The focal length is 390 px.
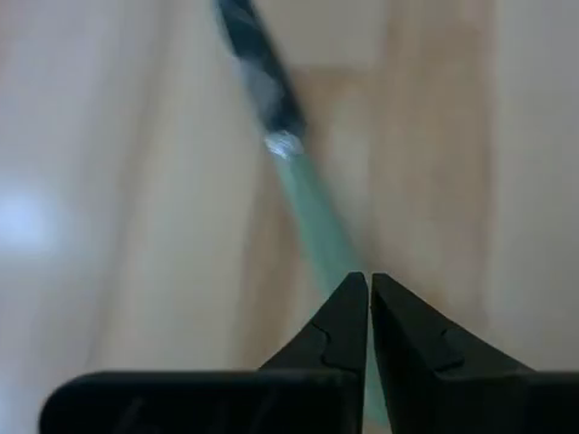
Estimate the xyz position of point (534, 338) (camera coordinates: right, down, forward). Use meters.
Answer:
(0.077, 0.038, 0.115)

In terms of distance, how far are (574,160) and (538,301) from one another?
0.050m

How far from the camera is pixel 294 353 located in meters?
0.063

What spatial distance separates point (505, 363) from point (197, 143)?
138mm

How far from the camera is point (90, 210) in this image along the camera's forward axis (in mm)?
169

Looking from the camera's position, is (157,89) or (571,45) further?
(157,89)

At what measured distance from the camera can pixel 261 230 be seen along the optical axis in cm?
14.7

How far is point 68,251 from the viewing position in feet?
0.549

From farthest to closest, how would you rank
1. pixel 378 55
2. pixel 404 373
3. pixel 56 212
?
pixel 56 212 > pixel 378 55 > pixel 404 373

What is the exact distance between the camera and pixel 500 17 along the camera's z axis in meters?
0.142

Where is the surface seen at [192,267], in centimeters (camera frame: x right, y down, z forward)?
(-3.6, 1.9, 15.1)

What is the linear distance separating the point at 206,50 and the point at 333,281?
0.113m

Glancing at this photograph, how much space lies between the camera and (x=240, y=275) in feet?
0.478

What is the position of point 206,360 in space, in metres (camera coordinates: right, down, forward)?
(-0.029, 0.051, 0.142)

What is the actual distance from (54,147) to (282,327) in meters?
0.129

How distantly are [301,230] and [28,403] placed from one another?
121 millimetres

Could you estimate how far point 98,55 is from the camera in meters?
0.188

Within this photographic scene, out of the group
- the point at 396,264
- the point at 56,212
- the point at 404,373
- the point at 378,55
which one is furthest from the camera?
the point at 56,212

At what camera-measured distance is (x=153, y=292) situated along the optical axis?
0.503 ft

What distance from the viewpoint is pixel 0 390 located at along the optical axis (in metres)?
0.160

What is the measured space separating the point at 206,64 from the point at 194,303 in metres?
0.099

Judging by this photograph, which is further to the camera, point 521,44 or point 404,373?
point 521,44

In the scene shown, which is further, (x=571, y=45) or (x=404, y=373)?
(x=571, y=45)
